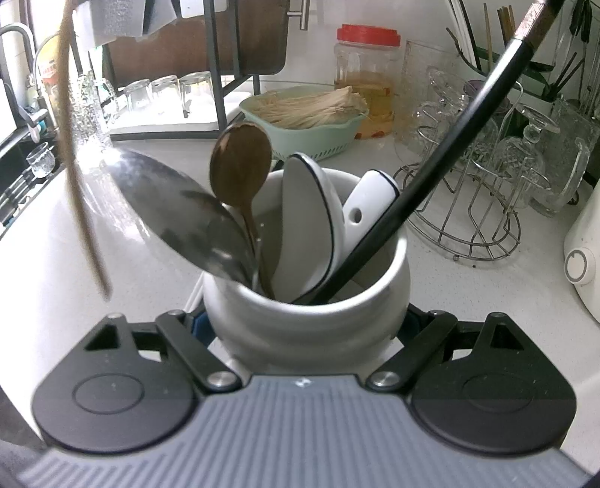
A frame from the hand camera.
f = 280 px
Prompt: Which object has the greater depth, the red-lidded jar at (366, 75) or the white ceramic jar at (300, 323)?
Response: The red-lidded jar

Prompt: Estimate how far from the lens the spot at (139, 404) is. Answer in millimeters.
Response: 42 mm

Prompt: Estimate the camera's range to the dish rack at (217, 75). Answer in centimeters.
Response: 30.4 cm

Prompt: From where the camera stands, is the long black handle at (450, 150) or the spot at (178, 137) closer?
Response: The long black handle at (450, 150)

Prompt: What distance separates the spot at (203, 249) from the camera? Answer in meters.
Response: 0.069 m

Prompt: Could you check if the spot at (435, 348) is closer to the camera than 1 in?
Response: No

